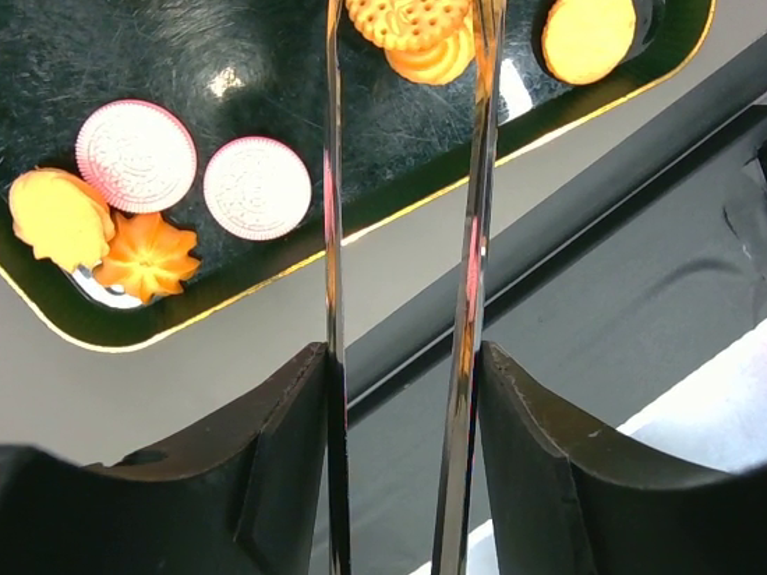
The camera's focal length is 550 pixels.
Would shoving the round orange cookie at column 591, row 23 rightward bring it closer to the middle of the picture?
No
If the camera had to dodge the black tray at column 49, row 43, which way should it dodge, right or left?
Right
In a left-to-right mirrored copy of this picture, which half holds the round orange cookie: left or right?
Left
